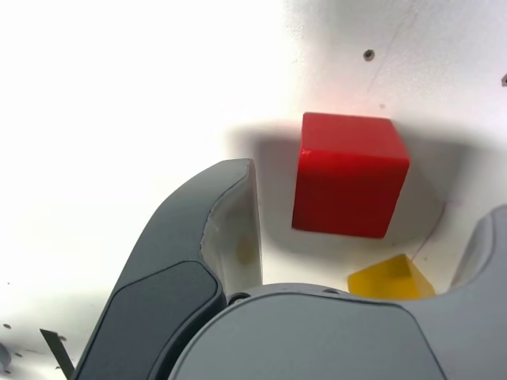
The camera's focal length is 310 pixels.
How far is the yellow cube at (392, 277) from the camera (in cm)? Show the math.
Real size ~ 4.5 cm
Edge pixels: (347, 279), (423, 276)
Size in pixels = sqrt((423 - 347)**2 + (279 - 276)**2) = 76 px
Distance from the camera = focal length * real size / size in pixels = 310 * 4.5 / 76 = 18.4 cm
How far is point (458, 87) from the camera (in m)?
0.13
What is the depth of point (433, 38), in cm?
12.0
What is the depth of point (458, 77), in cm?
12.6
